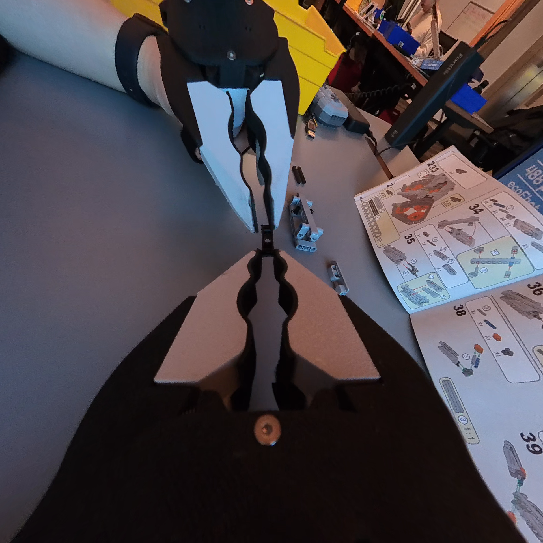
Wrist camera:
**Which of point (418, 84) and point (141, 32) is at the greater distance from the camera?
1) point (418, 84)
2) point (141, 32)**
1)

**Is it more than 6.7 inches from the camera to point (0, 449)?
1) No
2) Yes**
1)

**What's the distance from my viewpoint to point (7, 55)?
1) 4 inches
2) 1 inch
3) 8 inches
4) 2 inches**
3)

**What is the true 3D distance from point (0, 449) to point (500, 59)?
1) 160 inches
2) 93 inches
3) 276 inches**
3)

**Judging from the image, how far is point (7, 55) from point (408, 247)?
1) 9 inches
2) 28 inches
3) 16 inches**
3)

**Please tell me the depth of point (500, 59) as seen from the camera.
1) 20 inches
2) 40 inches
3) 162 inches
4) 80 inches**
3)

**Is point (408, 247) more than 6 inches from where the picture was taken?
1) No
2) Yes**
2)

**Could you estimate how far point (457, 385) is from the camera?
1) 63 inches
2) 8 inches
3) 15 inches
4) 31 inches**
2)

